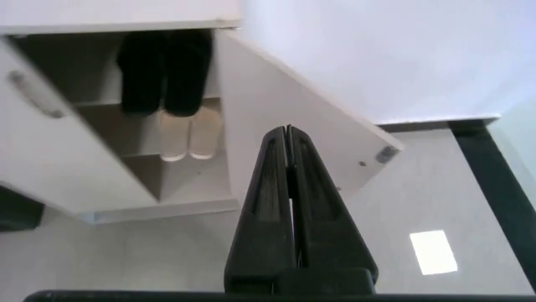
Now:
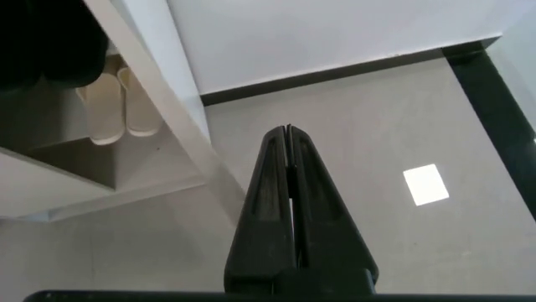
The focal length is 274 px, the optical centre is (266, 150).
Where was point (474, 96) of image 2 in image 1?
[476, 166]
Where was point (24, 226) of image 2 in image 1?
[75, 224]
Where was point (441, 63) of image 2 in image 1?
[447, 133]
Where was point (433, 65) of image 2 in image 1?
[439, 135]
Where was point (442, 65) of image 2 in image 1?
[448, 135]
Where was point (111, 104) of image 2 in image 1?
[181, 132]
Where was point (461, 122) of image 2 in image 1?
[463, 186]
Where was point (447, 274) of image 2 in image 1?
out of view
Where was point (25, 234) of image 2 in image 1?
[75, 231]
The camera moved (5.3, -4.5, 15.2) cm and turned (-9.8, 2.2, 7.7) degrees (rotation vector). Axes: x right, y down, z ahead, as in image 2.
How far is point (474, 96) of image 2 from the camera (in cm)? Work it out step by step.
Same point in image 1: (476, 166)
Lens distortion: small
Without the rotation = (476, 166) rotated by (9.8, -2.2, -7.7) degrees = (460, 92)
Parallax in x = 460 - 474 = -14 px
Pixels from centre = 460 - 266 = 194 px
Depth = (focal length * move right - pixels from centre * move ahead) / parallax = (274 * 5.3 - 194 * 15.2) / (-14) = (1452.2 - 2948.8) / (-14) = -1496.6 / (-14) = 106.9 cm
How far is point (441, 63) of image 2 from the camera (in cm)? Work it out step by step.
Same point in image 1: (447, 133)
Lens distortion: small
Without the rotation = (447, 133) rotated by (9.8, -2.2, -7.7) degrees = (431, 62)
Parallax in x = 431 - 441 = -10 px
Pixels from centre = 431 - 266 = 165 px
Depth = (focal length * move right - pixels from centre * move ahead) / parallax = (274 * 5.3 - 165 * 15.2) / (-10) = (1452.2 - 2508) / (-10) = -1055.8 / (-10) = 105.6 cm
